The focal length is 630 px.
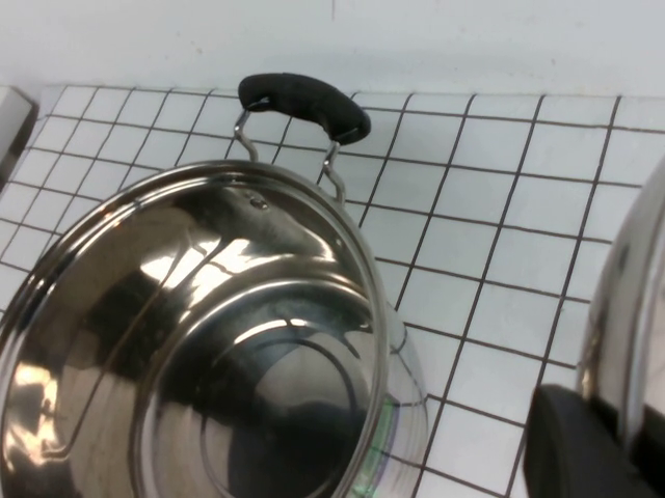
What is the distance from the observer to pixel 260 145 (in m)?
0.52

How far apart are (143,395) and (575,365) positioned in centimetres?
27.2

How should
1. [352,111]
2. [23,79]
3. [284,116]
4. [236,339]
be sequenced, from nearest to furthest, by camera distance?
[352,111] → [236,339] → [284,116] → [23,79]

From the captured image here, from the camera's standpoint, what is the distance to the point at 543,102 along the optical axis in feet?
1.46

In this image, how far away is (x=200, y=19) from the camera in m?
0.48

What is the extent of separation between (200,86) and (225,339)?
0.26 m

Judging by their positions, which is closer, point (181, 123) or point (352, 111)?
point (352, 111)

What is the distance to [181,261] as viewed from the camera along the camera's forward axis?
0.39 meters

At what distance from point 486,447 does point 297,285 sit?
15.4 cm

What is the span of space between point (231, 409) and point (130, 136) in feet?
0.93

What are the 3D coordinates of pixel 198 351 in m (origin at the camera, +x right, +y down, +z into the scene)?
(-0.091, 0.061, 0.437)

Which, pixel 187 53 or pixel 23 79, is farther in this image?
pixel 23 79

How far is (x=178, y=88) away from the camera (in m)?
0.58

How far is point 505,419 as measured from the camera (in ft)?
1.19

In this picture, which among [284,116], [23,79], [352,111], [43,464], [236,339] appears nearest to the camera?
[352,111]

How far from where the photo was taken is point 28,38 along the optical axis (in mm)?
581

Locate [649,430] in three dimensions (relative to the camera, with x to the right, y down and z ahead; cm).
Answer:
(4.9, 2.6, 9.7)

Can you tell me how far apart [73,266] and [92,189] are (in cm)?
22.1

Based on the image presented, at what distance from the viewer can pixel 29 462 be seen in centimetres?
34.9

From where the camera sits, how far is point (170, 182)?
1.154ft

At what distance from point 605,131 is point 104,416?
37.1 cm

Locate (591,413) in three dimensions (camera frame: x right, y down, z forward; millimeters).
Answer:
(42, 24, 103)

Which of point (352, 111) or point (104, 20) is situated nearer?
point (352, 111)
